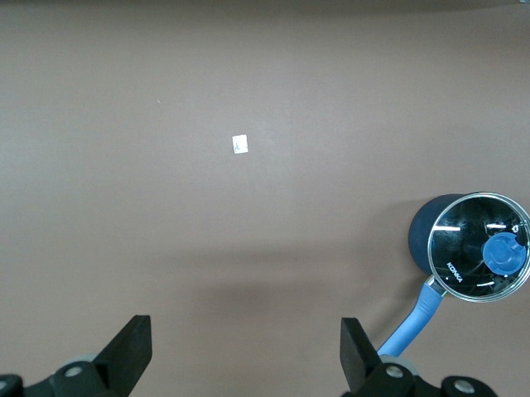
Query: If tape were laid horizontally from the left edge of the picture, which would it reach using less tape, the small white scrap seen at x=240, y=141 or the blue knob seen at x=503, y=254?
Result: the small white scrap
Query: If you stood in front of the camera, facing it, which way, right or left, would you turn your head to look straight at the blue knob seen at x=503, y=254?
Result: left
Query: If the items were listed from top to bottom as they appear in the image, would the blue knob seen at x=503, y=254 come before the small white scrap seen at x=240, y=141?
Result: no
